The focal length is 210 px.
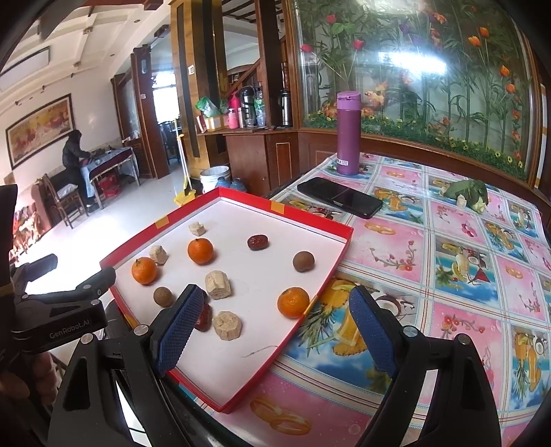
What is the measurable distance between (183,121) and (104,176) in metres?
2.237

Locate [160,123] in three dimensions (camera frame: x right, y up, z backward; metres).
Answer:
(-2.171, 2.027, -3.256)

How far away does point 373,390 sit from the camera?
126mm

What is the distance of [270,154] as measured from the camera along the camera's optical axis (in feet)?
4.992

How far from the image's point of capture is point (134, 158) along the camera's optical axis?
3.000 meters

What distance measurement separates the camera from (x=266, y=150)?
149.8 centimetres

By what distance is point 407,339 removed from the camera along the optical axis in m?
0.062

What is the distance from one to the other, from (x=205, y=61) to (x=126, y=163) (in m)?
2.590

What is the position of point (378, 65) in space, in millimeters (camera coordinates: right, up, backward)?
(658, 1033, -906)

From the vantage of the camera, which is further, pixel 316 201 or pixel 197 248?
pixel 316 201

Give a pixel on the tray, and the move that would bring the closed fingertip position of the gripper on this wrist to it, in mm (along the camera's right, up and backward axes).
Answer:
(311, 220), offset (54, 50, -181)

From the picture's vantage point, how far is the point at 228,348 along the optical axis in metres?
0.172

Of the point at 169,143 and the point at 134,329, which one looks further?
the point at 169,143

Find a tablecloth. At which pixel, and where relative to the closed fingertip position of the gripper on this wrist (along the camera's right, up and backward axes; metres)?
[447,274], offset (0.240, -0.026, -0.087)

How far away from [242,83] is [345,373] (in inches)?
88.49

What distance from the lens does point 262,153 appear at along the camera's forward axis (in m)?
1.530

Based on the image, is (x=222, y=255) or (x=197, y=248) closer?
(x=197, y=248)

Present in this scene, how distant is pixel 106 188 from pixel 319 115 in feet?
11.999

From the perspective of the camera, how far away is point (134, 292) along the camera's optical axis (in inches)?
8.72
